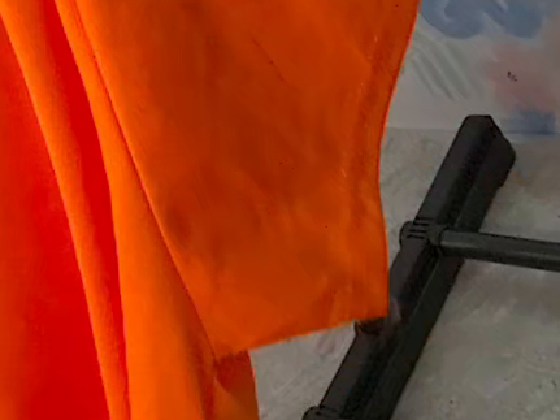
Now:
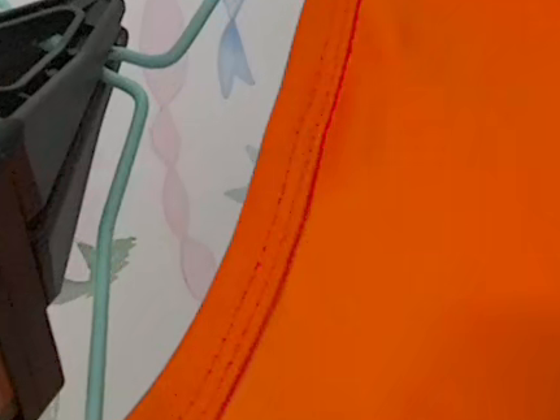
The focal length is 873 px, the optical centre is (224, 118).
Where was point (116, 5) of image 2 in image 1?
moved
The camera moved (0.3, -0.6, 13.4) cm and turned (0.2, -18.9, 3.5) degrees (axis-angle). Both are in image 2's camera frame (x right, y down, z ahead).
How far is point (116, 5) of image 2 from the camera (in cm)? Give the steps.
In image 1: it moved, so can't triangulate
Depth by eye: about 22.8 cm
